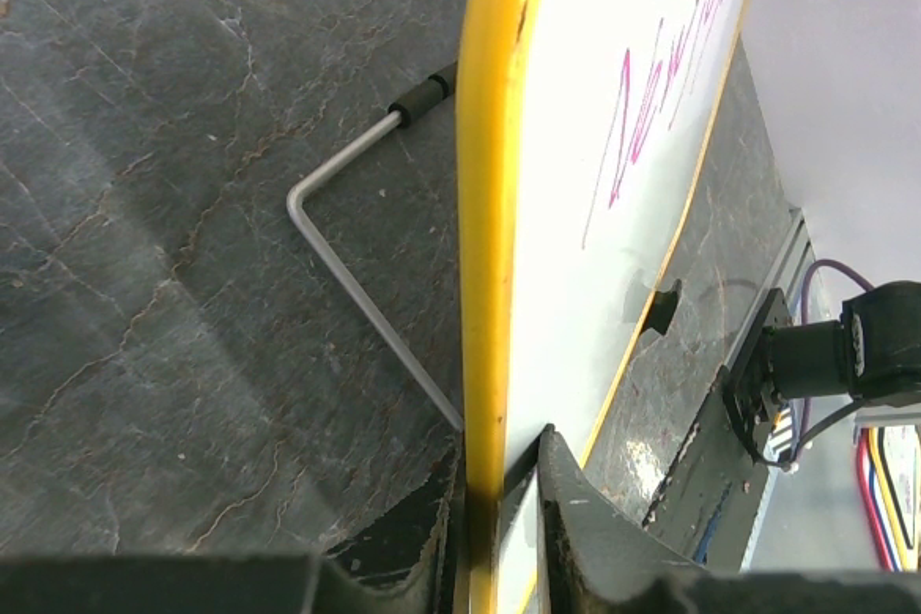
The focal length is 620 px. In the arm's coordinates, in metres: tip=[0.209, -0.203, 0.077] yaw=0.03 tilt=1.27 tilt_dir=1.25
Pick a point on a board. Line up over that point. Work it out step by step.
Board: at (589, 90)
Going straight down, the gripper lands at: (332, 467)
Offset right in the image ≈ -0.046 m (measured parallel to the ground, though from here the point appears right of the landing spot)
Offset up in the image ≈ 0.043 m
Image right, in the arm's axes = (cos(yaw), sin(yaw)) = (cos(0.03), sin(0.03)) = (1.000, 0.030)
Image up, in the arm's axes = (-sin(yaw), cos(yaw)) = (-0.030, 1.000)
Move = offset right × image right + offset up × image up = -0.046 × (1.000, 0.030) + 0.043 × (-0.030, 1.000) = (-0.047, 0.042) m
New position = tip + move = (0.209, -0.203) + (-0.047, 0.042) = (0.162, -0.161) m
Length of the move = √((-0.047)² + 0.042²) = 0.063 m
Lined up to begin with (within 0.02 m)? 0.063 ≥ 0.02, so no
